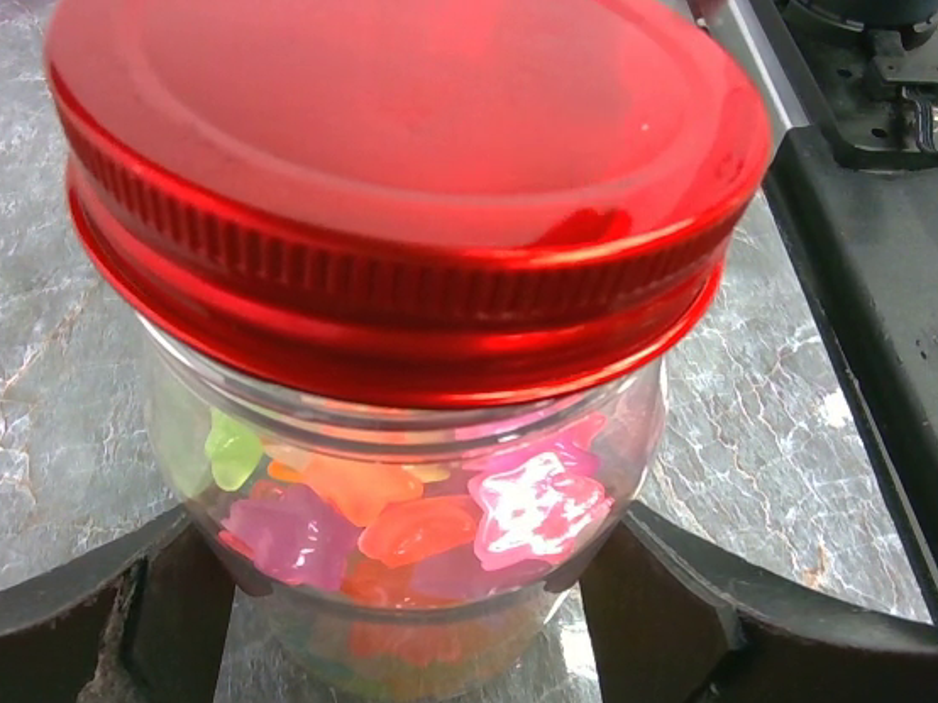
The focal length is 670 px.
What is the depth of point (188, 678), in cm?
10.7
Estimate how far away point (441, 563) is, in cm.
7.4
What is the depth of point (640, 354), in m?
0.05
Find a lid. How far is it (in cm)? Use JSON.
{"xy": [420, 202], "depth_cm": 4.5}
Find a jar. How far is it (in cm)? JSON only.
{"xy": [410, 236], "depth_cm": 4.3}
